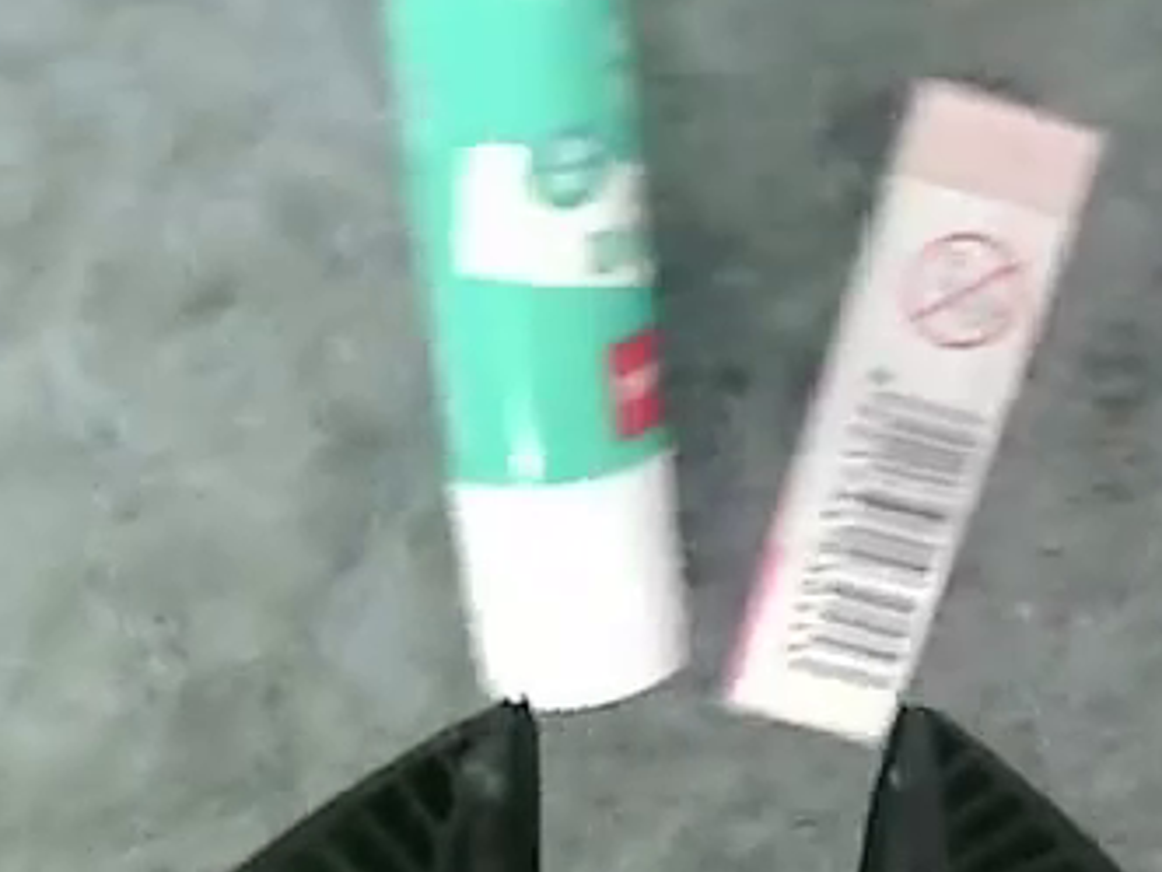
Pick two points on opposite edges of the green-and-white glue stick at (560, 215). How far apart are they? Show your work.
Real span: about 2.1 cm
Edge pixels: (410, 236), (646, 204)
Span in the image = sqrt((646 - 410)^2 + (236 - 204)^2) = 238 px
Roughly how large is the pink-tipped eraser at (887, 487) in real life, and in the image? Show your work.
Real span: about 6.1 cm
Edge pixels: (811, 726), (1012, 102)
Span in the image = sqrt((1012 - 811)^2 + (726 - 102)^2) = 656 px
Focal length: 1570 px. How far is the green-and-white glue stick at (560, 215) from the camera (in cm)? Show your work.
Depth = focal length * real span / span in the image = 1570 * 2.1 / 238 = 13.9 cm
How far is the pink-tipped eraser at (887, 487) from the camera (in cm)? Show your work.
Depth = focal length * real span / span in the image = 1570 * 6.1 / 656 = 14.6 cm
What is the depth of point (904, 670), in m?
0.151
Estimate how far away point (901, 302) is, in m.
0.145
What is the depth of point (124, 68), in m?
0.148
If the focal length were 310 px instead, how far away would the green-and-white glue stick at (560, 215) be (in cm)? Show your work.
Depth = focal length * real span / span in the image = 310 * 2.1 / 238 = 2.7 cm
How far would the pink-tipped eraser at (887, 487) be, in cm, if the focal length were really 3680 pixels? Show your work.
Depth = focal length * real span / span in the image = 3680 * 6.1 / 656 = 34.2 cm
